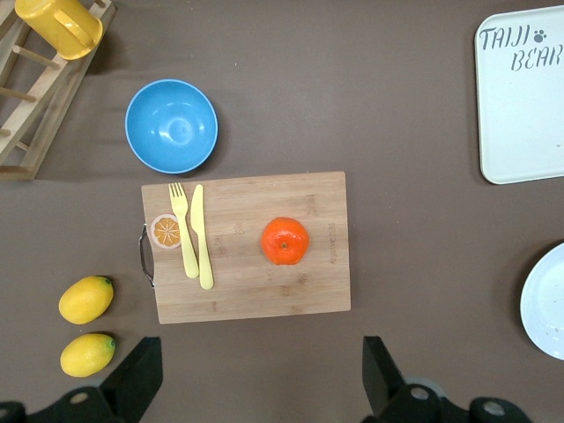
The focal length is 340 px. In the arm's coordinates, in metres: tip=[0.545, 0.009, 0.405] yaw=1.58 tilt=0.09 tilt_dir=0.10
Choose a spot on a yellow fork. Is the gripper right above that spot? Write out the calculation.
Yellow fork: pixel (182, 229)
Going straight down, the gripper lands at: (276, 211)
Offset right in the picture ≈ -0.150 m
Offset up in the picture ≈ -0.025 m
Picture right, in the arm's axes = (cos(yaw), sin(yaw)) = (cos(1.58), sin(1.58)) = (-0.009, 1.000)
Picture up, in the arm's axes = (-sin(yaw), cos(yaw)) = (-1.000, -0.009)
Move = offset right × picture right + offset up × picture up = -0.150 × (-0.009, 1.000) + (-0.025) × (-1.000, -0.009) = (0.026, -0.150) m
New position = tip + move = (0.545, 0.009) + (0.026, -0.150) = (0.571, -0.141) m
Length of the move = √(0.026² + (-0.150)²) = 0.152 m
Lined up (within 0.02 m)? 0.152 ≥ 0.02, so no
